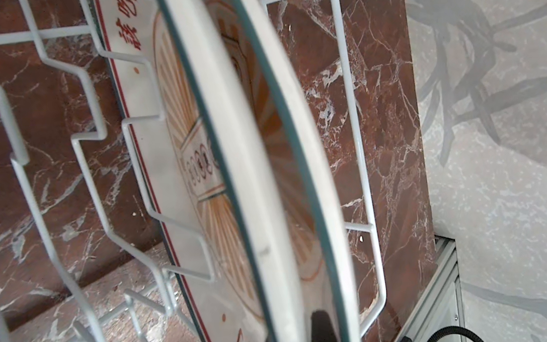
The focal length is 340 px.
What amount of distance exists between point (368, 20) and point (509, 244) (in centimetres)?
44.7

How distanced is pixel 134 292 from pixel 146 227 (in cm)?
3.9

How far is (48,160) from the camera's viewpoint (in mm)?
200

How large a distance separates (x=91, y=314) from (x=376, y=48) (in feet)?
1.245

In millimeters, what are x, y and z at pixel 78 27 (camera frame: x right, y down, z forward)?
(-112, -78, 200)

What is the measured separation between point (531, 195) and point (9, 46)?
64.5 centimetres

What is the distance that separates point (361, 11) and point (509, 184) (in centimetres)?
37.3

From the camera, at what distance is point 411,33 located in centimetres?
53.8

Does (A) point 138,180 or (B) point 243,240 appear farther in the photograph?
(A) point 138,180

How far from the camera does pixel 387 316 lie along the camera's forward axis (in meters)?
0.481

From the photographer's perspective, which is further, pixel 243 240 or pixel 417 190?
pixel 417 190

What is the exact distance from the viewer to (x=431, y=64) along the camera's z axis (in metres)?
0.538

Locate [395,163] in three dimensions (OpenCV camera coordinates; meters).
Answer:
(0.175, -0.010, 0.469)

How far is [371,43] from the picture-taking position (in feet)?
1.326

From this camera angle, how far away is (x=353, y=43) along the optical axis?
0.380m

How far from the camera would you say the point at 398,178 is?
477 millimetres

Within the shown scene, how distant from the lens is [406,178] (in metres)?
0.492

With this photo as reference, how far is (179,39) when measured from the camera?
0.053 metres

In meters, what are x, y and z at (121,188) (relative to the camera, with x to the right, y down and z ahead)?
(-0.095, 0.009, 0.228)

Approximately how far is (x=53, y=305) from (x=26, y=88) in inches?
4.49

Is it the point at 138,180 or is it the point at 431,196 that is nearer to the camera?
the point at 138,180

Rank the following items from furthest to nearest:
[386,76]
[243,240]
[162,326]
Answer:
[386,76] → [162,326] → [243,240]

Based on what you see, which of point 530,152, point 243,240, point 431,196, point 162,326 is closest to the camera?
point 243,240
